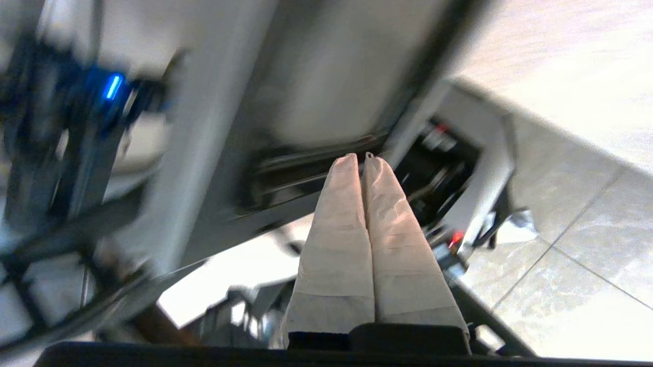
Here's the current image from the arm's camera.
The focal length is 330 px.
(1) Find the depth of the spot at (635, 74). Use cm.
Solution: About 26.0 centimeters.
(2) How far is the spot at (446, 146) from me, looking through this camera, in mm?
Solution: About 935 millimeters.
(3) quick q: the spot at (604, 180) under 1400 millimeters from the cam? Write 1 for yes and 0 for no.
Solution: 1
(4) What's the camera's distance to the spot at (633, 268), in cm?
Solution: About 89.6 centimeters.
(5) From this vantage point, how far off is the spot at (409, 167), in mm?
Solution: About 1009 millimeters.
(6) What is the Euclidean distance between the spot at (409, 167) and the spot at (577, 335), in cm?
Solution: About 73.4 centimeters.
